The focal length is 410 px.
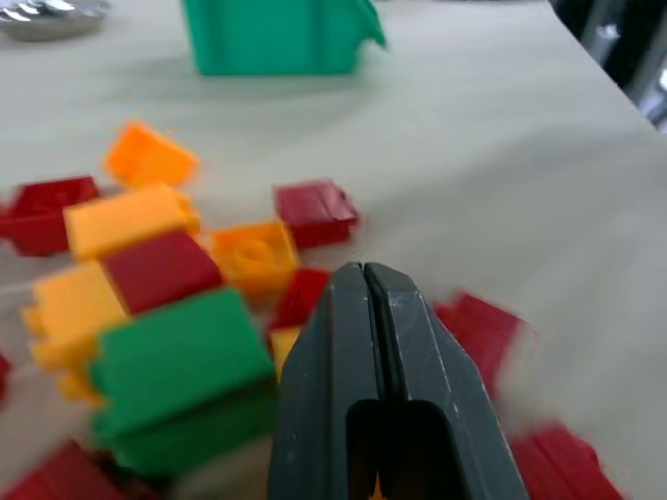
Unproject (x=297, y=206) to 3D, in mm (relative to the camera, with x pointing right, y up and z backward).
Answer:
(-16, 20, -186)

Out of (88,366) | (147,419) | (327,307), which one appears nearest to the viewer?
(327,307)

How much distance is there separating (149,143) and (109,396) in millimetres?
160

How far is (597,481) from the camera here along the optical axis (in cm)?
9.6

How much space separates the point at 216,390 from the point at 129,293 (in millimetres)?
49

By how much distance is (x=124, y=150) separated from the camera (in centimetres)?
22.2

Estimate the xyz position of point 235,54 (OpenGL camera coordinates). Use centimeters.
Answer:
(-8.6, 17.4, -36.0)

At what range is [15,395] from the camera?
0.436ft

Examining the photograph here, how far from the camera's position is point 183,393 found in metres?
0.097

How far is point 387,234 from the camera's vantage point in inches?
7.69

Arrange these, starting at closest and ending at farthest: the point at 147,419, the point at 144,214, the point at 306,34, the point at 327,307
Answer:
the point at 327,307
the point at 147,419
the point at 144,214
the point at 306,34

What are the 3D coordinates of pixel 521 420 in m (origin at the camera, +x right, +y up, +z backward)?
(0.057, -0.051, -0.124)

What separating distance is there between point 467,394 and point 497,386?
0.269ft

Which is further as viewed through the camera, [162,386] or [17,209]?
[17,209]

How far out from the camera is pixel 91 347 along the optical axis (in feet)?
0.384

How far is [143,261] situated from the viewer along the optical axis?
0.137 m

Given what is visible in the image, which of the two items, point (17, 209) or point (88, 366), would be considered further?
point (17, 209)

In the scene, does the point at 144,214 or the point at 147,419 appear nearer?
the point at 147,419

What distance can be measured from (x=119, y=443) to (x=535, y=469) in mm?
99

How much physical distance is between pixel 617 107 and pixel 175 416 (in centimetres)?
37.9

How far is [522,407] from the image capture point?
126 mm

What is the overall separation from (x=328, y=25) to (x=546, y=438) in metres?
0.328

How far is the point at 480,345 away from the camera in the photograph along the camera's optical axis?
0.423 ft
